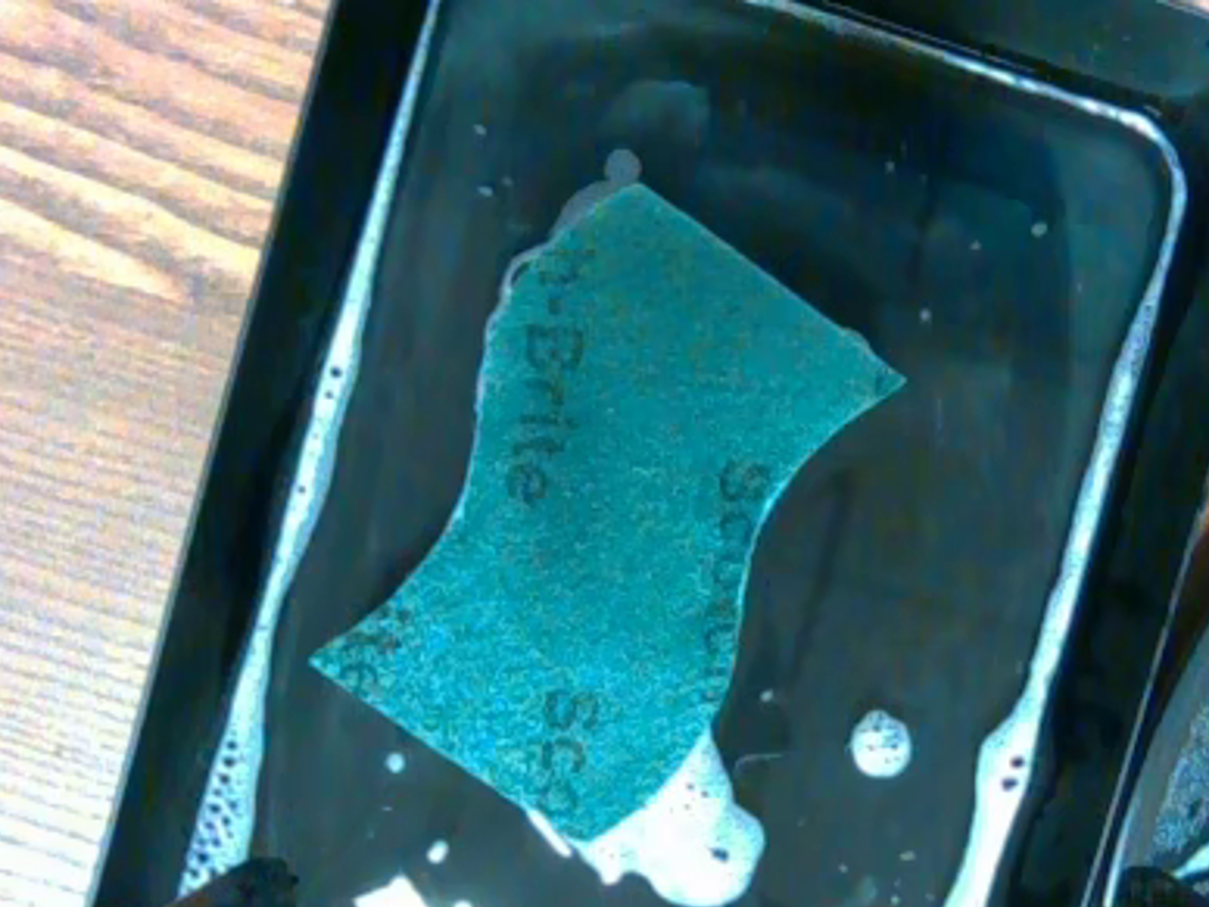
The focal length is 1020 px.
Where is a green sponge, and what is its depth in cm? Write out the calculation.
Location: (599, 531)
Opposite edges: (490, 783), (759, 270)
Span in pixels = sqrt((759 - 490)^2 + (783 - 270)^2) = 579 px
Real span: about 11.5 cm
Depth = focal length * real span / span in pixels = 1020 * 11.5 / 579 = 20.3 cm
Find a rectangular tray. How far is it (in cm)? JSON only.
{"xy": [253, 531], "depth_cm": 21.0}
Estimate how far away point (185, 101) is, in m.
0.221
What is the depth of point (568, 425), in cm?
20.0
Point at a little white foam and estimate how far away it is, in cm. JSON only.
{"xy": [690, 849], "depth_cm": 23.1}
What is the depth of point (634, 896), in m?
0.230
